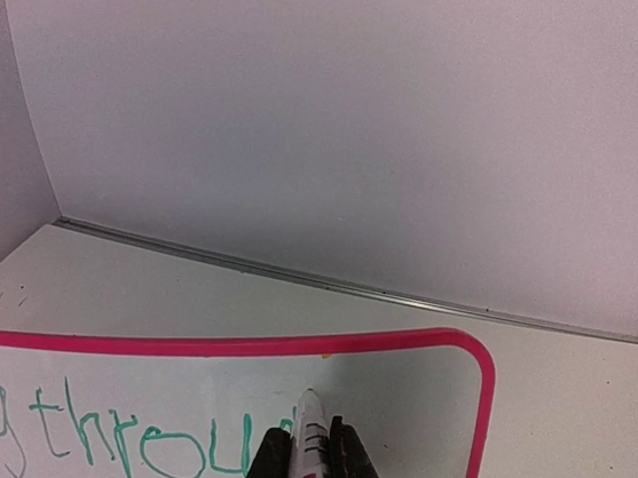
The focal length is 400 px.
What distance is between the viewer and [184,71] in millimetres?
467

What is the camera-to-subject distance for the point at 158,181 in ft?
1.960

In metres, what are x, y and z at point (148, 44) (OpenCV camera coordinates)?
(-0.229, -0.267, 0.458)

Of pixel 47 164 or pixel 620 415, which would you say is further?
pixel 47 164

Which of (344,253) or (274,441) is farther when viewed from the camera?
(344,253)

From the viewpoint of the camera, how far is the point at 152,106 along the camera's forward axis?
1.697ft

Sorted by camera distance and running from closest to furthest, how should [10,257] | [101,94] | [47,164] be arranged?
1. [101,94]
2. [10,257]
3. [47,164]

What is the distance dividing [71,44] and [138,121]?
186 millimetres

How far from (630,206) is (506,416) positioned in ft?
0.929

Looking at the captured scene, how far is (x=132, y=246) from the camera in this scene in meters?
0.647

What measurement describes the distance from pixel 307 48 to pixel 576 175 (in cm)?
33.2

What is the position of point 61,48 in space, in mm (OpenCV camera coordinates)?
(-423, -319, 505)

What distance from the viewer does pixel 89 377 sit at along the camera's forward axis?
0.136m

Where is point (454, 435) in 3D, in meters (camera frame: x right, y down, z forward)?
(0.063, 0.090, 0.160)

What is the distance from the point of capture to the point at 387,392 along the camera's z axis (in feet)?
0.505

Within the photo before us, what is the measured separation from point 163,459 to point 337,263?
0.444 meters

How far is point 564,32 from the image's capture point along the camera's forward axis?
0.974 ft

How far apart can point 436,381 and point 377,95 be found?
1.095 ft

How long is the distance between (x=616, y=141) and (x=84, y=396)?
495mm

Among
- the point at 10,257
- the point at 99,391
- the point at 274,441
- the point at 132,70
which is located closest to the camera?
the point at 274,441

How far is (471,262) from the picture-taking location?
490mm

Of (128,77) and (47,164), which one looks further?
(47,164)

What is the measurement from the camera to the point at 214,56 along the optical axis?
17.40 inches
